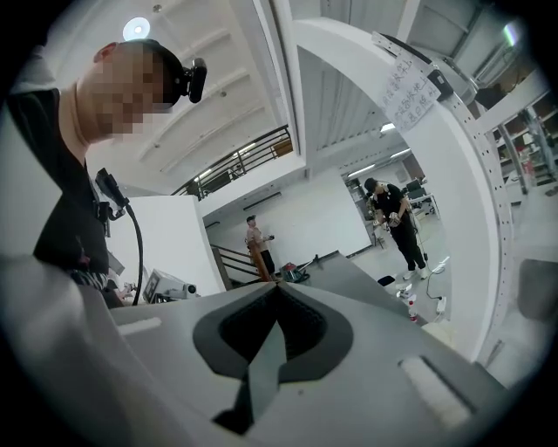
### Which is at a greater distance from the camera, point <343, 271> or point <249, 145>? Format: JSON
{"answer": "point <249, 145>"}

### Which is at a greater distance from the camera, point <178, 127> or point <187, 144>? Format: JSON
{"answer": "point <187, 144>"}

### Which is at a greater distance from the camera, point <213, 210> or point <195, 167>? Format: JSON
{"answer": "point <195, 167>"}

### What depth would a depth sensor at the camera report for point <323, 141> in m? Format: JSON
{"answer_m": 2.61}

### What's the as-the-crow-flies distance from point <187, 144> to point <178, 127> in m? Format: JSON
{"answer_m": 0.98}

